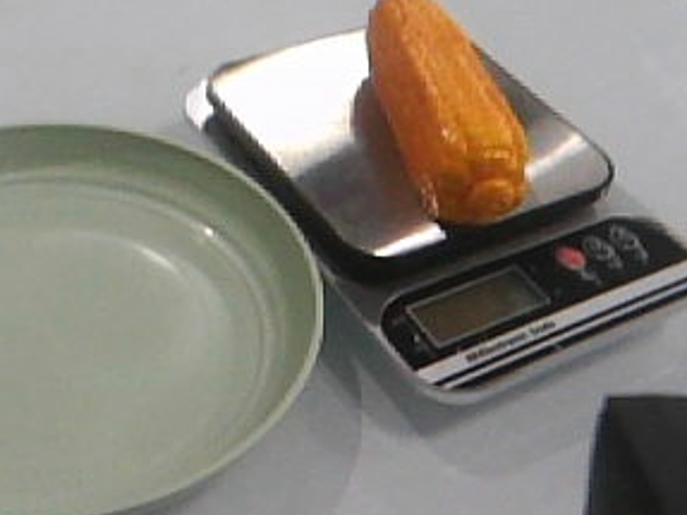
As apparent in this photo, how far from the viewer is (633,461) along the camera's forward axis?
0.100 meters

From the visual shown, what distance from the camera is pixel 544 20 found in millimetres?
665

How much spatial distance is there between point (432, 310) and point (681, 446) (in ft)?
1.108

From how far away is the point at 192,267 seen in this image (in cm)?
46.3

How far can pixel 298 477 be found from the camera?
0.405m

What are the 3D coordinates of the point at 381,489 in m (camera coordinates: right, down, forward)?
(0.013, 0.079, 0.406)

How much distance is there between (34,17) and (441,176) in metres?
0.278

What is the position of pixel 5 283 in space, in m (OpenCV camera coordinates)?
(-0.129, 0.010, 0.445)

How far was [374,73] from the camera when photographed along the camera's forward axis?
1.620 ft

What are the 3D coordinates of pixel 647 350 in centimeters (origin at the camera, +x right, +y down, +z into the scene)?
(12.0, 3.6, 47.5)

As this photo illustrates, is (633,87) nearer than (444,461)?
No

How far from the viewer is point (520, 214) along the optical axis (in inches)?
18.42

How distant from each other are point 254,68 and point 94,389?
6.91 inches

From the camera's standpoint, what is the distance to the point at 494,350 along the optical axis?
1.404ft

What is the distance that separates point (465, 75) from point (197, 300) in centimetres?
13.7

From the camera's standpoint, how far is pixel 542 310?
447mm

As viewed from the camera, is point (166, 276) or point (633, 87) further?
point (633, 87)

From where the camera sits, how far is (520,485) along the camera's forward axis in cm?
41.6

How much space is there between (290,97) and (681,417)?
41.3cm

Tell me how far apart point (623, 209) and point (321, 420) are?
0.168 m

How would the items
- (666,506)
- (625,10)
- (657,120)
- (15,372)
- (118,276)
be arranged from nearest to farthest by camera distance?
1. (666,506)
2. (15,372)
3. (118,276)
4. (657,120)
5. (625,10)

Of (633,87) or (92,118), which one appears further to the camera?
(633,87)

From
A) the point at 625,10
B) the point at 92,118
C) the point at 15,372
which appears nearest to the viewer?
the point at 15,372
